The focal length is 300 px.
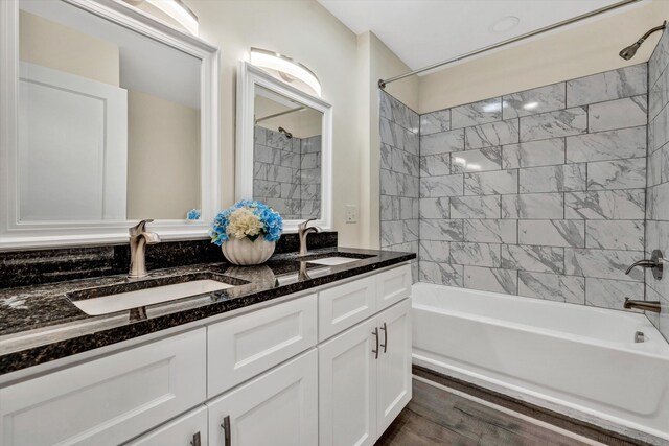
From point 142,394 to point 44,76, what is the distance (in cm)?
100

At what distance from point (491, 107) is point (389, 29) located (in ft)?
3.62

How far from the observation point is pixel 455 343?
2.04 meters

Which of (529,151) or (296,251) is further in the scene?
(529,151)

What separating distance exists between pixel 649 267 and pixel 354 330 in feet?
6.57

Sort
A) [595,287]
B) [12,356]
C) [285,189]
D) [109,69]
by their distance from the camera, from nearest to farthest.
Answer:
1. [12,356]
2. [109,69]
3. [285,189]
4. [595,287]

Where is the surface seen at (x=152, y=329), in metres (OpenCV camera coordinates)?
(-0.37, 0.22, 0.62)

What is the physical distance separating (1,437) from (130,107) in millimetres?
1028

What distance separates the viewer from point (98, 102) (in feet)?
3.41

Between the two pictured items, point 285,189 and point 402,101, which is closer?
point 285,189

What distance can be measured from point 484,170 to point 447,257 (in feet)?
2.77

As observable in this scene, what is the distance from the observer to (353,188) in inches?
88.6

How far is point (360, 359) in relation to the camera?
1276 mm

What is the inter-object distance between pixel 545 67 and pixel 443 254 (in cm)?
171

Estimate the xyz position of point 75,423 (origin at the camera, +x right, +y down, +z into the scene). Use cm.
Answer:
(-45, 35, 53)

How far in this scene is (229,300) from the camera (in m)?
0.77

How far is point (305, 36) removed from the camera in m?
1.85

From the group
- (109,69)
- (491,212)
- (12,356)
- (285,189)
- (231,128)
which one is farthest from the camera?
(491,212)

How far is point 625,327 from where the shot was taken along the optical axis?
6.60 ft

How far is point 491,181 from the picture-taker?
8.63ft

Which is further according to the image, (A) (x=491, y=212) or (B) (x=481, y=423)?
(A) (x=491, y=212)

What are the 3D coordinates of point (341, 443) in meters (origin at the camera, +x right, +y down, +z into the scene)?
(0.03, 0.85, 1.17)

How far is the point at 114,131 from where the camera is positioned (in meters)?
1.08
